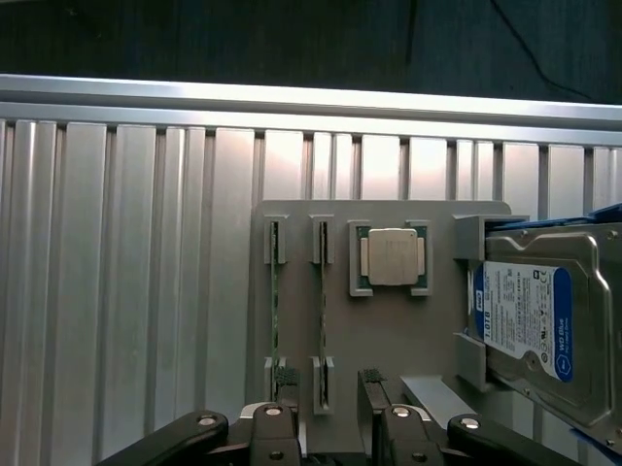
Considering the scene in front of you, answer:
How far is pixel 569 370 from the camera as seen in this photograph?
0.628 feet

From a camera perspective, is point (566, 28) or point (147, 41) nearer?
point (147, 41)

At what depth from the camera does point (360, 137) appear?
31.8cm

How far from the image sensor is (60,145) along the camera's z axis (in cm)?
30.8

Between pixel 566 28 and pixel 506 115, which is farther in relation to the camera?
pixel 566 28

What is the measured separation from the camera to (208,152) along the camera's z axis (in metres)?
0.314

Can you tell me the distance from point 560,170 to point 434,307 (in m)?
0.161

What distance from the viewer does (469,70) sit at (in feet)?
3.992

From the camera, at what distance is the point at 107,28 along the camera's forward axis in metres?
1.148

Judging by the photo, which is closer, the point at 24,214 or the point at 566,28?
the point at 24,214

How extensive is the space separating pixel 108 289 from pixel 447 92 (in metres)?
1.195

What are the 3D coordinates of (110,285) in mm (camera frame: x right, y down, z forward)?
(-159, 39, 303)

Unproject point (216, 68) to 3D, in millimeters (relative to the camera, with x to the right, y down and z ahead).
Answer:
(-287, -517, 1161)

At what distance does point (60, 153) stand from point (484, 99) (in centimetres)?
35.4

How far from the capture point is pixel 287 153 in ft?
1.026

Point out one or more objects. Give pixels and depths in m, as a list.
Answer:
- square silver processor [393, 257]: 0.292 m
- holder [389, 330]: 0.304 m
- ribbed metal table [145, 291]: 0.304 m
- silver hard drive [529, 311]: 0.223 m

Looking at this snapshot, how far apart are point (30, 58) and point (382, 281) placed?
52.82 inches

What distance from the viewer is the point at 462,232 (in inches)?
11.72
